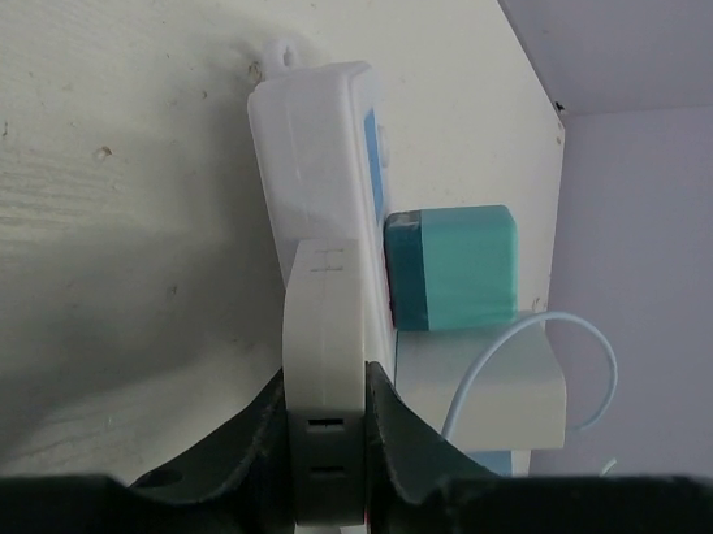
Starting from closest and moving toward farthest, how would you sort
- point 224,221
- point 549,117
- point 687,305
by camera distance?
point 224,221 → point 549,117 → point 687,305

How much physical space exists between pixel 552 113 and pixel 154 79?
593mm

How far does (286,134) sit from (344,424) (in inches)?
3.17

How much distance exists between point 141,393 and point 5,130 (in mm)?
79

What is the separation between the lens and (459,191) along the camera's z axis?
1.219 ft

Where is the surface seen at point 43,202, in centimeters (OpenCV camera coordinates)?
(-7.6, -1.6, 12.3)

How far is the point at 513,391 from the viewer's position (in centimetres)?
17.0

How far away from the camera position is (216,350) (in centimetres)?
17.6

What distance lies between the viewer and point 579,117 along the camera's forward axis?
2.551 feet

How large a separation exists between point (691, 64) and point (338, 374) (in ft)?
2.18

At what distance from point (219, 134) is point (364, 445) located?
11.5 centimetres

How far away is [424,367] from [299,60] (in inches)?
5.01

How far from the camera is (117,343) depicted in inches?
5.64

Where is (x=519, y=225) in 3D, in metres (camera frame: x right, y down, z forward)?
(0.173, -0.044, 0.536)

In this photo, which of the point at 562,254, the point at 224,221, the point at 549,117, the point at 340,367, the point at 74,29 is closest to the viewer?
the point at 340,367

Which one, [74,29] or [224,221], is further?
[224,221]

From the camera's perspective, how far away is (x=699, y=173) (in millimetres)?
694

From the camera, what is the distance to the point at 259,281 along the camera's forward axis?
0.19 m

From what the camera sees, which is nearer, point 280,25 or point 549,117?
point 280,25

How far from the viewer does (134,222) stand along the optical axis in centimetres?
14.5

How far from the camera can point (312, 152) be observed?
0.471ft

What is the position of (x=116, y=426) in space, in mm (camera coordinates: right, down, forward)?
(-69, 46, 145)

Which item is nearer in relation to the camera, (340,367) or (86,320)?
(340,367)
